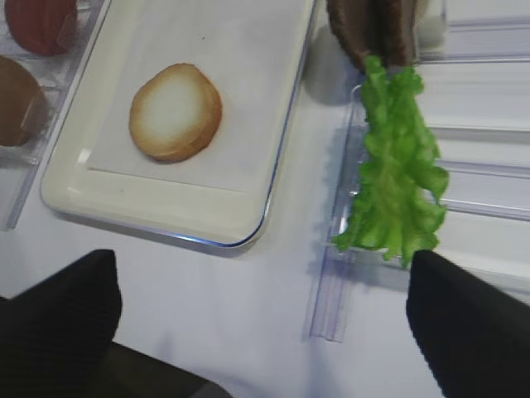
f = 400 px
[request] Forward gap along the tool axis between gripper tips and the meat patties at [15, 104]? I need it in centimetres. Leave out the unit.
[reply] 33.6
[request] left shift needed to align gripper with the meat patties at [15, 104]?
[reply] yes
